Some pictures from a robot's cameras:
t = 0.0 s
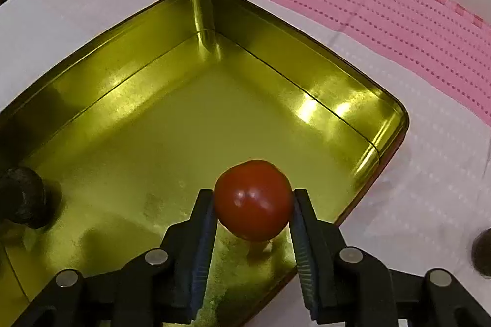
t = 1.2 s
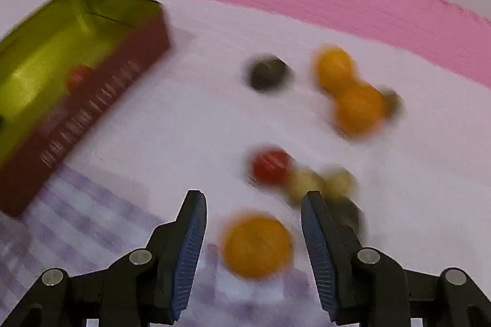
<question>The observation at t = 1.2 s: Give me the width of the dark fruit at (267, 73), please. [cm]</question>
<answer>3.2</answer>
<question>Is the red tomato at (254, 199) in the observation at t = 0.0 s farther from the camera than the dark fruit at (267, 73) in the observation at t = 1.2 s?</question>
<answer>no</answer>
